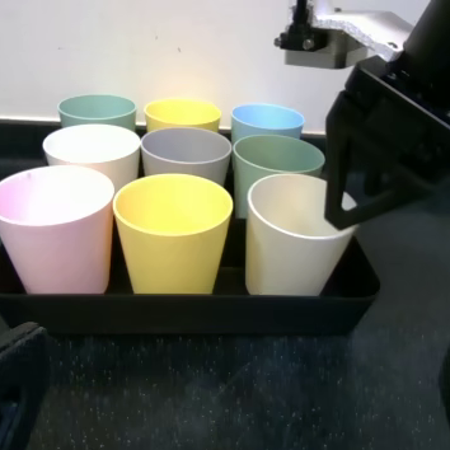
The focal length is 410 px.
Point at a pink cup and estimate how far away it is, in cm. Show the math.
Location: (47, 202)
Edge pixels: (50, 167), (50, 293)
Size in the image = 293 − 167 = 126 px
Actual size ≈ 8.7 cm
Depth = focal length × actual size / size in the image = 410 × 8.7 / 126 = 28.3 cm
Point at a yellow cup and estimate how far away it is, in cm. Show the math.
Location: (172, 207)
Edge pixels: (172, 174), (172, 293)
Size in the image = 293 − 174 = 119 px
Actual size ≈ 8.3 cm
Depth = focal length × actual size / size in the image = 410 × 8.3 / 119 = 28.6 cm
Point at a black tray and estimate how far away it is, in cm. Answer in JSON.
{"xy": [230, 312], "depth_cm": 26.9}
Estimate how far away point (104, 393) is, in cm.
24.2
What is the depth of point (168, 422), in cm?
23.0
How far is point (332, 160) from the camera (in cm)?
21.9
